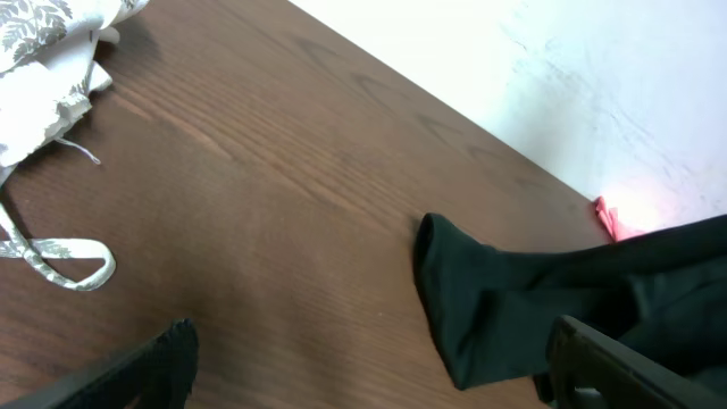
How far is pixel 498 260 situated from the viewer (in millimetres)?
371

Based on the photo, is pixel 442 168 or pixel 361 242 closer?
pixel 361 242

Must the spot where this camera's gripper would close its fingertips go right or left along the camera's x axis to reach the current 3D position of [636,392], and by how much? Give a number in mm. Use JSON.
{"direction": "right", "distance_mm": 50}

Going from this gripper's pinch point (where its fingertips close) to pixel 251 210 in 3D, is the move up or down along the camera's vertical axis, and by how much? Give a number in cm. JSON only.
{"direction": "up", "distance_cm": 3.0}

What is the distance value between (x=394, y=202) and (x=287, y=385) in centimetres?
20.9

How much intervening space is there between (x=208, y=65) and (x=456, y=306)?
315mm

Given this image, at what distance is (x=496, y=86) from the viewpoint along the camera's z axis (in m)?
0.60

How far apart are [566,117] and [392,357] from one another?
55.4 centimetres

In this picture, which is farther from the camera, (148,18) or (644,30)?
(644,30)

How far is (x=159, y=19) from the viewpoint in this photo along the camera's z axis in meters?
0.35

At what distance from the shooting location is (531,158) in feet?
2.28

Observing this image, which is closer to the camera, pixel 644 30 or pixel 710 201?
pixel 644 30

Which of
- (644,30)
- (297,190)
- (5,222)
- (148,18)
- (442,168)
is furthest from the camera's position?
(644,30)

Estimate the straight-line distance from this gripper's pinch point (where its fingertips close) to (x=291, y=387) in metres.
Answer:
0.15

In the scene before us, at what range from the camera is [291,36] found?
0.47 metres

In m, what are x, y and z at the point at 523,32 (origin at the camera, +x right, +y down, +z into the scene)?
(0.231, -0.254, 0.539)

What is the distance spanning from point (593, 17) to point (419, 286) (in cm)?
47.8

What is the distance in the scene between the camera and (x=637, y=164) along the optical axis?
2.257 feet

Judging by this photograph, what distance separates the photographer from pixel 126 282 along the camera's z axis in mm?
201

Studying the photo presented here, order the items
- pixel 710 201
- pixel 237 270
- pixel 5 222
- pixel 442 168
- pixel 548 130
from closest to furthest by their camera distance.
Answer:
pixel 5 222
pixel 237 270
pixel 442 168
pixel 548 130
pixel 710 201

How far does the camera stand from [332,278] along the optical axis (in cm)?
27.9

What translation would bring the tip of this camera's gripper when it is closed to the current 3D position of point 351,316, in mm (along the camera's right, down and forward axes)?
(-10, 47, 173)

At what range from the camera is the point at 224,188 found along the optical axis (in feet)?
0.90

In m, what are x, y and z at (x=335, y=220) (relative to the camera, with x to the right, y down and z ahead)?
(-0.026, 0.014, 0.317)

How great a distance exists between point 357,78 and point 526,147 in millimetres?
361

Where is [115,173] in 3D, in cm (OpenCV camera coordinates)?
(-16.0, -2.0, 23.3)

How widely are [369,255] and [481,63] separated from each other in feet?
1.34
